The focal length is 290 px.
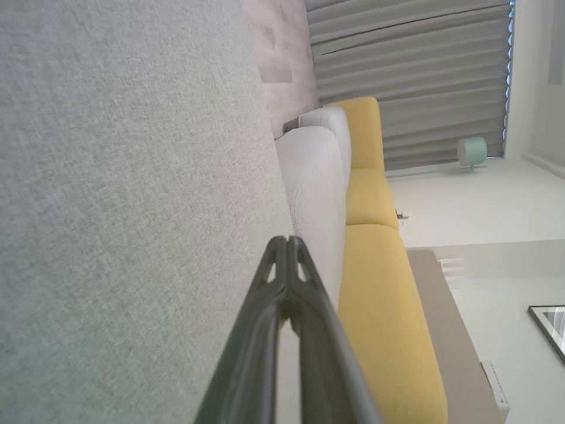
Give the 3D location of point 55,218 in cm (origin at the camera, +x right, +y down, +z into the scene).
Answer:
(-8.9, 0.3, 11.1)

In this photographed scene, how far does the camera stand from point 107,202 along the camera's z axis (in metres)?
0.133

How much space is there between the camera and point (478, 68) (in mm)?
3050

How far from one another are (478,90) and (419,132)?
715 millimetres

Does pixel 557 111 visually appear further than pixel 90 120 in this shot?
Yes

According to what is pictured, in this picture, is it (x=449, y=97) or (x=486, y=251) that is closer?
(x=486, y=251)

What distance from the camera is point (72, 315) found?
113mm

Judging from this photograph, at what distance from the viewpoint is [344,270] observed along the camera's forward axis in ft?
4.349

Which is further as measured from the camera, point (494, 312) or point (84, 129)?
point (494, 312)

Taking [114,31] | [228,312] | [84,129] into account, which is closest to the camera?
[84,129]

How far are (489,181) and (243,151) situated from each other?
323.2cm

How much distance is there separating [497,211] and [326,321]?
270.9 cm

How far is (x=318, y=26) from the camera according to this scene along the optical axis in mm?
3225

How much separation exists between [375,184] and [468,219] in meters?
0.742

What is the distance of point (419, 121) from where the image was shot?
339.5 centimetres

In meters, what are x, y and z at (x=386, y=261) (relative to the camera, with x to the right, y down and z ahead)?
(0.492, 0.236, 1.350)

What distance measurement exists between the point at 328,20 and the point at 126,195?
12.233 ft

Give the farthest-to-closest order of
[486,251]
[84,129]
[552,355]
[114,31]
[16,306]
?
[486,251] > [552,355] > [114,31] > [84,129] > [16,306]

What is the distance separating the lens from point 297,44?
2.507 meters

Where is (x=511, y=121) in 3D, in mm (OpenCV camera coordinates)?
(2515, -1005, 3105)

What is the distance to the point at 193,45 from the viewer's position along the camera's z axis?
0.221 meters

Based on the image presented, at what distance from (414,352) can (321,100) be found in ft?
10.476

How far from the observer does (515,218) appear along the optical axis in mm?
2048
